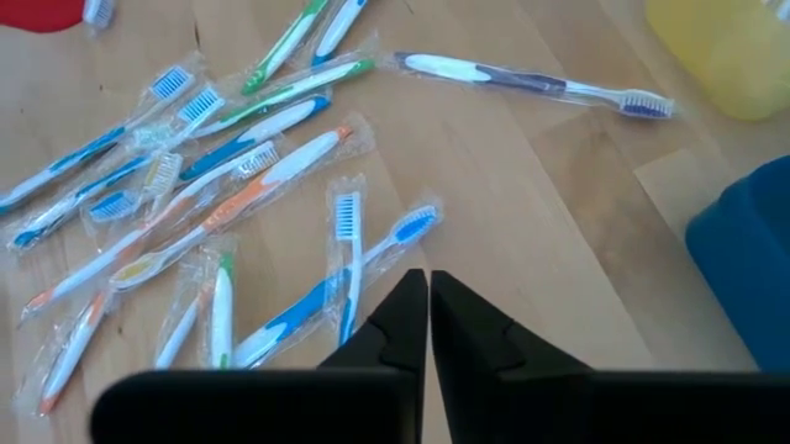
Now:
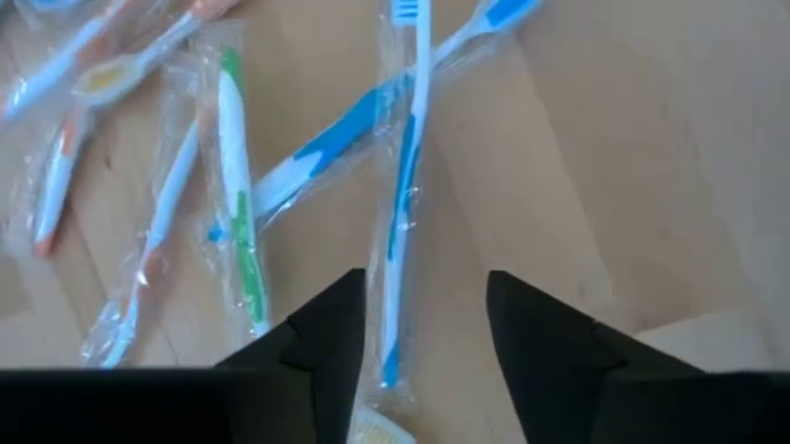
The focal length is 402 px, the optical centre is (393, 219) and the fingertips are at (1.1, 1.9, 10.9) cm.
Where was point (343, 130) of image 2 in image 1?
[302, 308]
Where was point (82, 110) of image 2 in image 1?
[110, 292]
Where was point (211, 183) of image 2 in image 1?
[201, 347]
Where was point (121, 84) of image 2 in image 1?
[145, 274]
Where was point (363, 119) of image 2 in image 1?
[316, 300]
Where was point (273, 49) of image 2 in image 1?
[257, 252]
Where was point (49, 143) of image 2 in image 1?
[78, 317]
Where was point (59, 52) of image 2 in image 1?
[105, 252]
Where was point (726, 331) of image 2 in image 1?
out of view
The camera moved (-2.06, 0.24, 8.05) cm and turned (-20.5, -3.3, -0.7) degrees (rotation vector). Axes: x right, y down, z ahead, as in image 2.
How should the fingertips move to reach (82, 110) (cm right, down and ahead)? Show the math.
Match in image 1: (110, 292)
Lens distortion: small
With the camera's turn undone = (110, 292) rotated by (20.5, 3.3, 0.7) degrees = (143, 143)
Disparity in x = 143 − 82 = 61 px
Pixels from centre = 143 − 393 = -250 px
Depth = (focal length × move right − pixels from centre × move ahead) ÷ disparity = (402 × (-2.06) − (-250) × 8.05) ÷ 61 = (-828.12 − (-2012.5)) ÷ 61 = 1184.38 ÷ 61 = 19.4 cm
Right of the camera ≈ -15.2 cm
Down from the camera ≈ -5.3 cm
From the fingertips = (right, down, depth) − fingertips = (-15.2, -5.3, 19.4) − (1.1, 1.9, 10.9) = (-16.3, -7.2, 8.5) cm
If I closed now, would that point be between the fingertips? no
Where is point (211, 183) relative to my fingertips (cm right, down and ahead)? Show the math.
Match in image 1: (201, 347)
Lens distortion: small, but there's too little parallax to triangulate reliably
Depth by eye ≈ 19.2 cm
Right of the camera = (x − centre x) × depth ÷ focal length = (211 − 393) × 19.2 ÷ 402 = -8.7 cm
Down from the camera = (y − centre y) × depth ÷ focal length = (183 − 219) × 19.2 ÷ 402 = -1.7 cm
From the fingertips = (right, down, depth) − fingertips = (-8.7, -1.7, 19.2) − (1.1, 1.9, 10.9) = (-9.8, -3.6, 8.3) cm
If I closed now, would that point be between the fingertips? no
